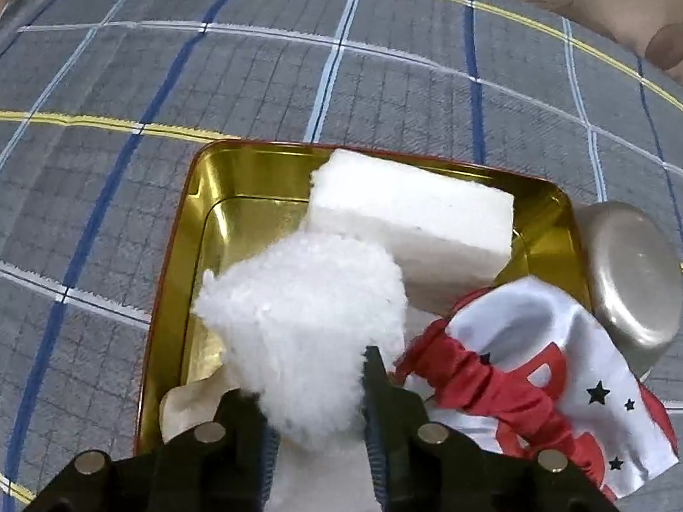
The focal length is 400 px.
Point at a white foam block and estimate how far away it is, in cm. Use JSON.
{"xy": [415, 218], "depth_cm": 12.6}
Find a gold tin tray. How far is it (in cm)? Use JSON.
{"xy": [195, 218], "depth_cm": 16.0}
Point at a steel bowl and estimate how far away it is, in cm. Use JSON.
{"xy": [635, 277], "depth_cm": 15.8}
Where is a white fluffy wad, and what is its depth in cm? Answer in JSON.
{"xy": [305, 309], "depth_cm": 10.6}
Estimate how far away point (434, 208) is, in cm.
12.8
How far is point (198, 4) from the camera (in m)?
0.27
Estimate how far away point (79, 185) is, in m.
0.20
